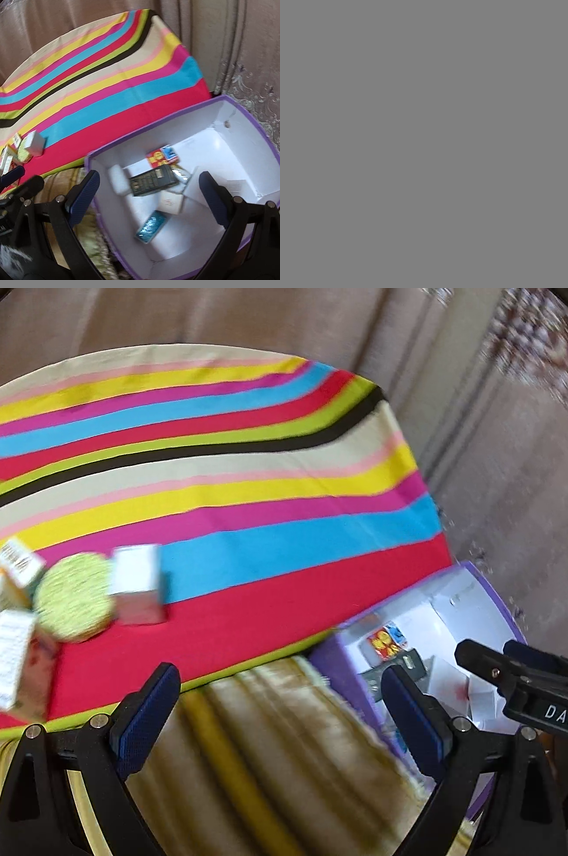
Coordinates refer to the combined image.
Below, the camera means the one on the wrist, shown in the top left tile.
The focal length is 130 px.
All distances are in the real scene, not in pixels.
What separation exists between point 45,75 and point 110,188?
2.003 feet

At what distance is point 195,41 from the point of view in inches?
21.20

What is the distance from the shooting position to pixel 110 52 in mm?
425

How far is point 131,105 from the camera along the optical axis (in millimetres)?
265

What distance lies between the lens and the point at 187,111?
230 millimetres

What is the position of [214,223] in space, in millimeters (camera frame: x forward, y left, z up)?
(213, -157, -184)

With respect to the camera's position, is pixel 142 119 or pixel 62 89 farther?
pixel 62 89

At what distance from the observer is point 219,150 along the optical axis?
29.0cm

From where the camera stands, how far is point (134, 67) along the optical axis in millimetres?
345

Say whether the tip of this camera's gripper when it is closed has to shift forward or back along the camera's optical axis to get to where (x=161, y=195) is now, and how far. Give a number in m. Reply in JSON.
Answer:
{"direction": "forward", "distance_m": 0.101}

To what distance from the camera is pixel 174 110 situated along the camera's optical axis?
238mm

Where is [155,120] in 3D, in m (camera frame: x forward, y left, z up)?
(0.235, -0.028, 0.036)

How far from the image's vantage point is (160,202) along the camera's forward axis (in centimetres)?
22.4

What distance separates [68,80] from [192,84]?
16.33 inches

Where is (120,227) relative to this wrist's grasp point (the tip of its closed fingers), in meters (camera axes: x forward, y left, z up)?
(0.060, 0.047, -0.117)

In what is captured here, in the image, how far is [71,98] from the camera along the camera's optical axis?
1.070ft

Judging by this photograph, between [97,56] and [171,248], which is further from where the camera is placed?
[97,56]

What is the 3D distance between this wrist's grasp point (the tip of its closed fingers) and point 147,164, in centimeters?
17.7

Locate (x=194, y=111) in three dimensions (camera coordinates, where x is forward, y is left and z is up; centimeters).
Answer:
(23.7, -10.4, 5.5)

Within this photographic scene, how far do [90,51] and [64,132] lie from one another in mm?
419

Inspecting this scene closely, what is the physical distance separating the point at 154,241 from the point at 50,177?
0.792 feet

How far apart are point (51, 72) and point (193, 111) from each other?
632 mm

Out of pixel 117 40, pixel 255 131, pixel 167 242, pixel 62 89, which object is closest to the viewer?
pixel 255 131

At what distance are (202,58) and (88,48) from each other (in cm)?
65.9

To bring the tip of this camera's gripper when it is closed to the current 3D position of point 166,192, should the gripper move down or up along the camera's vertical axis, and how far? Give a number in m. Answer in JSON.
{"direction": "down", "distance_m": 0.065}

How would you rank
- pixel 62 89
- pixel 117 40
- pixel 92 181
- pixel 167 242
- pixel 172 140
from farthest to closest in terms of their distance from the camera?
pixel 117 40 → pixel 62 89 → pixel 172 140 → pixel 167 242 → pixel 92 181

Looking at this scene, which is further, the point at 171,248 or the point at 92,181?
the point at 171,248
